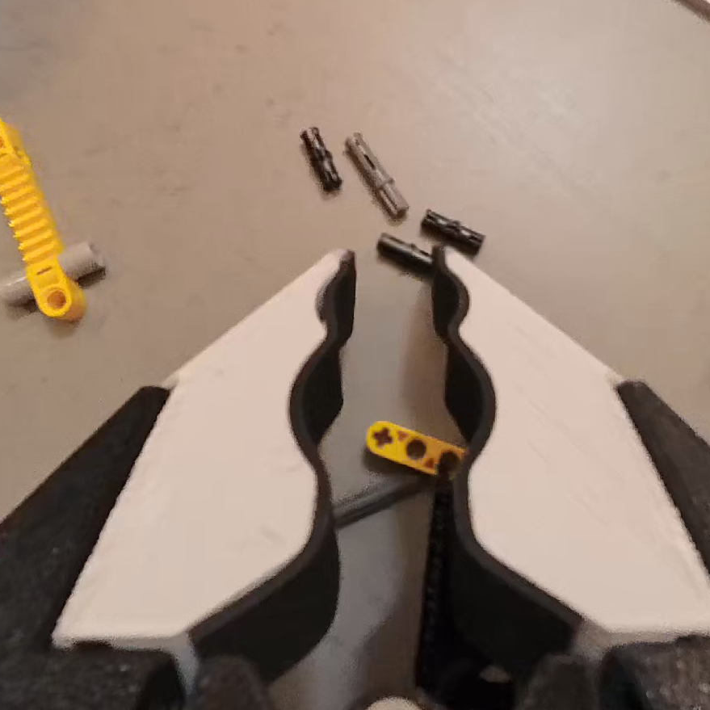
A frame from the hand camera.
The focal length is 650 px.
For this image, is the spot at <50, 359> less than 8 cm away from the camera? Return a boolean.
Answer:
False
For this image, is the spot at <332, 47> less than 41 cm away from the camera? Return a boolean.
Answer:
True
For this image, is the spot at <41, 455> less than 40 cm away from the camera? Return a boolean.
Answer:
True
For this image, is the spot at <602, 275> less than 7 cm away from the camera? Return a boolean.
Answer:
False
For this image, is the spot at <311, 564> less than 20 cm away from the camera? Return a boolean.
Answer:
True
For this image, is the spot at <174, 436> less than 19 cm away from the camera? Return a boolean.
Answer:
True
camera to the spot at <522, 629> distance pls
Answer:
7 cm
